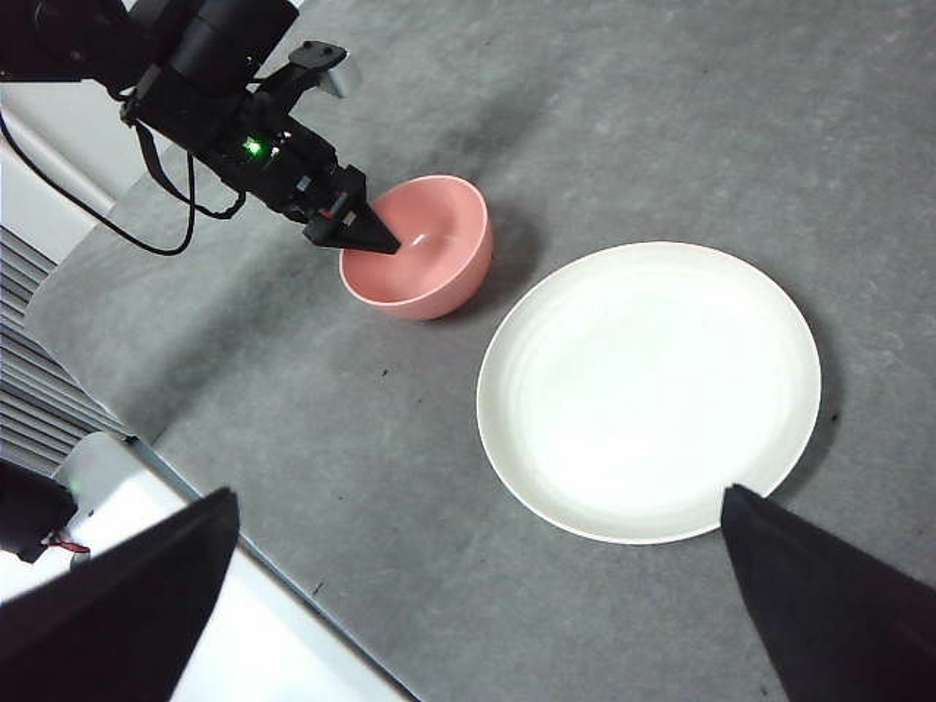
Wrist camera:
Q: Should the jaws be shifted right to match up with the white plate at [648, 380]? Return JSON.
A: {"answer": true}
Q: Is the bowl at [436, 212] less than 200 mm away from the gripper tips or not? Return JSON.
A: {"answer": false}
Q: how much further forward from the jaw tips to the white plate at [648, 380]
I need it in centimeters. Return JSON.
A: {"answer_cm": 27.4}
